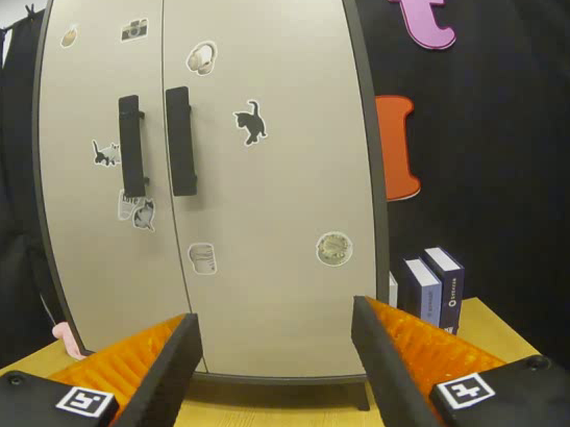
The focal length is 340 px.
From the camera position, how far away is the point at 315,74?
355 mm

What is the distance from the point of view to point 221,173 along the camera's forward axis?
0.390 metres

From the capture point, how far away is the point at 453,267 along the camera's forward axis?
0.506 metres

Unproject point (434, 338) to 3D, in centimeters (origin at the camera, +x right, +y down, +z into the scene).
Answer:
(5.6, 5.6, 11.0)

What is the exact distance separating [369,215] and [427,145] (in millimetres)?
559

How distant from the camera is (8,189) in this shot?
86.3 cm

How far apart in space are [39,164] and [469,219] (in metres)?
1.028

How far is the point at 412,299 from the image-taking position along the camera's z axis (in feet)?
1.850

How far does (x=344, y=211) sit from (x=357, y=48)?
8.77 inches

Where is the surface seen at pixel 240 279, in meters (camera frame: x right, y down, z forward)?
(-0.056, 0.097, 0.418)

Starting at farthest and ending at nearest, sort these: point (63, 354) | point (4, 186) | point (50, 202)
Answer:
point (4, 186), point (63, 354), point (50, 202)

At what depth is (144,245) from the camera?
0.427 metres

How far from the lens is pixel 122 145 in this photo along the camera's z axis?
35.1cm

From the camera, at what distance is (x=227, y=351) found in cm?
45.4

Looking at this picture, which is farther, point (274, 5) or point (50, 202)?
point (50, 202)

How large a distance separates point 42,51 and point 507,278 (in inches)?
53.09

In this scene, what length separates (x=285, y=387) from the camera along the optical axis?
0.663 metres

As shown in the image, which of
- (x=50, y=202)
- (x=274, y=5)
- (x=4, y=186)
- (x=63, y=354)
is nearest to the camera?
(x=274, y=5)

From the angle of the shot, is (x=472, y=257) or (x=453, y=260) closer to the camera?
(x=453, y=260)

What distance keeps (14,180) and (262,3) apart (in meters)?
1.065

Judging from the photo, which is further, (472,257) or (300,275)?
(472,257)

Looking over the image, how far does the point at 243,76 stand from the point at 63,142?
0.304m

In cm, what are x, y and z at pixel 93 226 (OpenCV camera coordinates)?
(-28.1, 3.0, 43.5)
